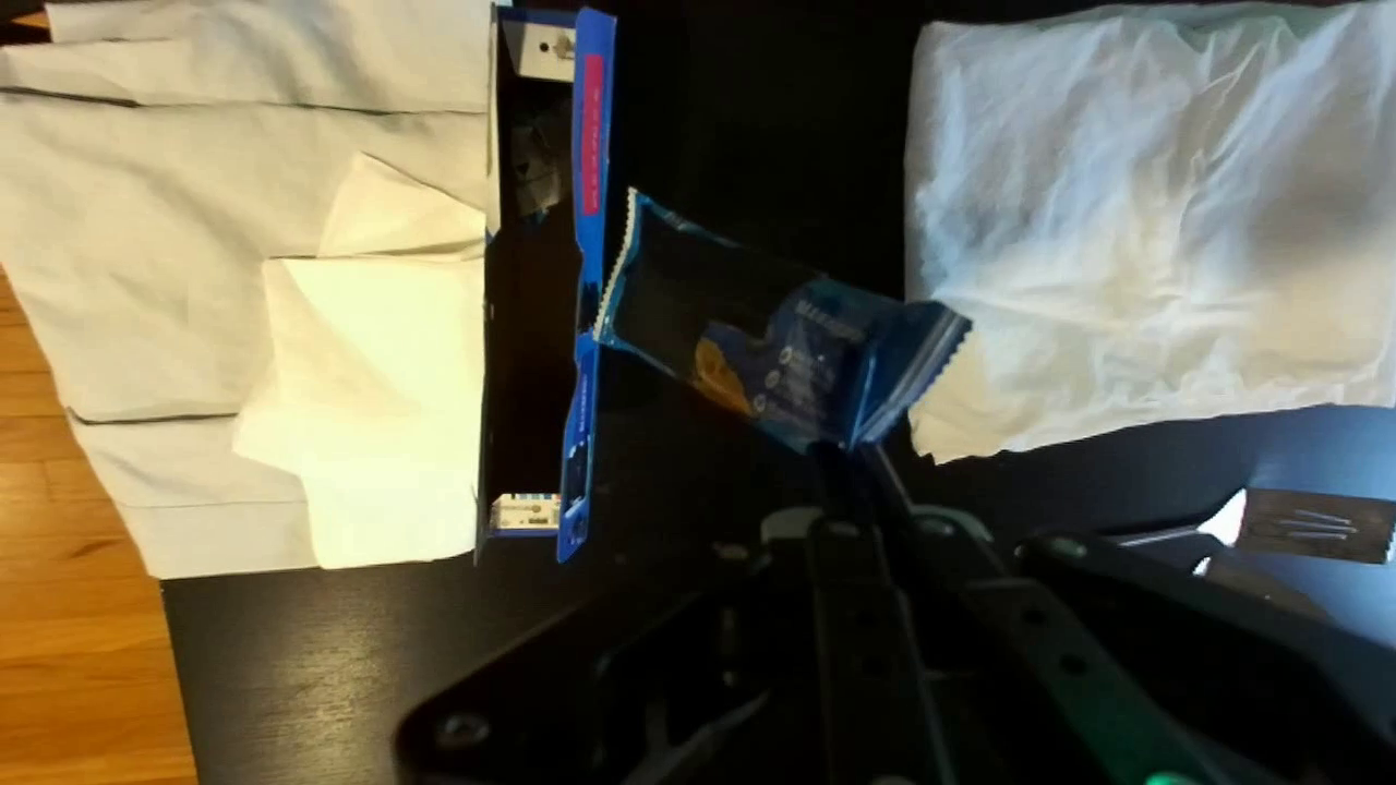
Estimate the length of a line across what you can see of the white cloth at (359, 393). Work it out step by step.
Real size ≈ 21.6 cm
Opposite edges: (349, 566), (373, 159)
Size in the image = sqrt((373 - 349)^2 + (566 - 159)^2) = 408 px
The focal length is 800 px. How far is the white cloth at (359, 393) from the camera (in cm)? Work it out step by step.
Distance = focal length * real size / size in the image = 800 * 21.6 / 408 = 42.4 cm
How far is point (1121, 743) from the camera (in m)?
0.075
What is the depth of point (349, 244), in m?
0.385
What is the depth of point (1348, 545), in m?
0.622
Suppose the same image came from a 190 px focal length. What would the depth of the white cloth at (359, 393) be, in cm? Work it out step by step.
Distance = focal length * real size / size in the image = 190 * 21.6 / 408 = 10.1 cm
